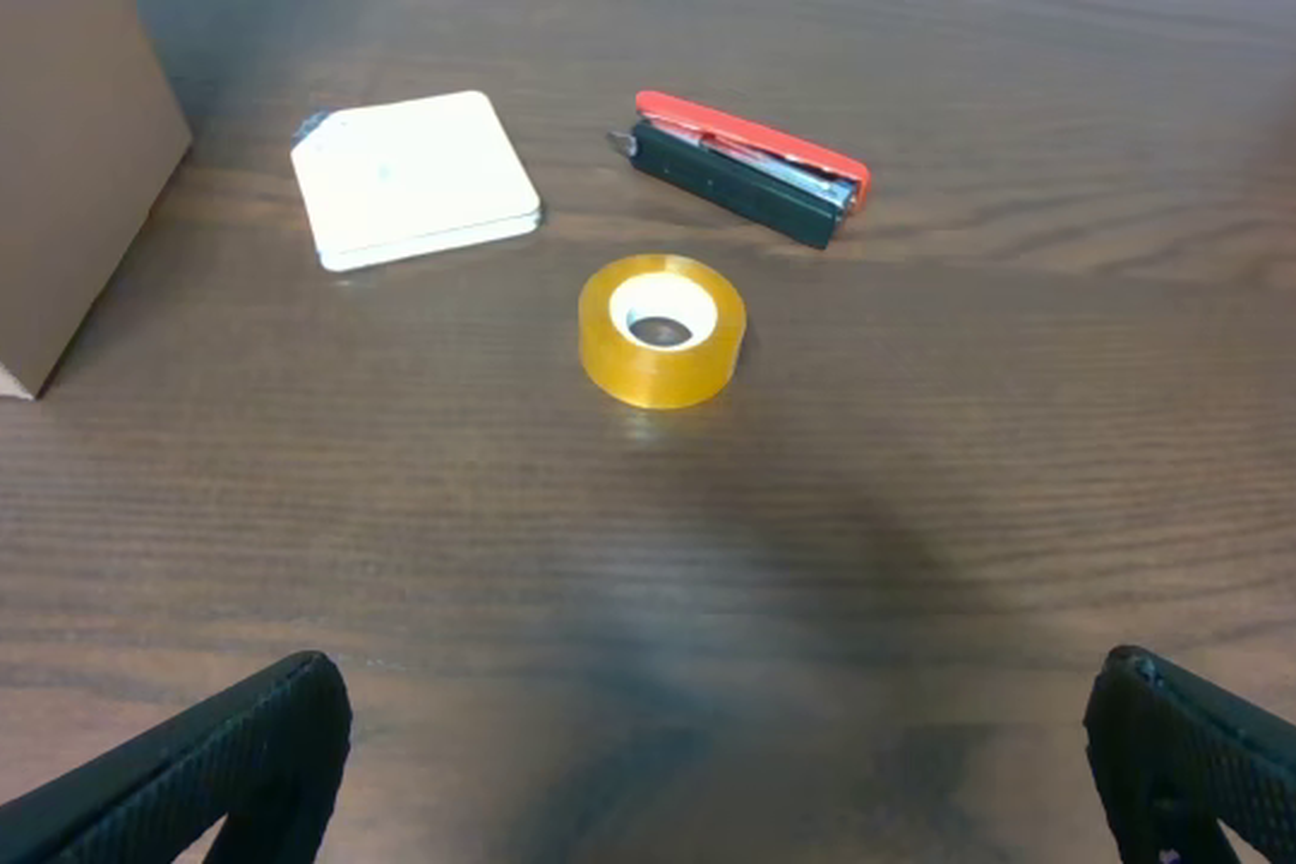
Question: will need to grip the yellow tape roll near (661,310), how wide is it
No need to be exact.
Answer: 2 inches

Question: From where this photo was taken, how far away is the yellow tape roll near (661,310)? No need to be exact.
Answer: 11 inches

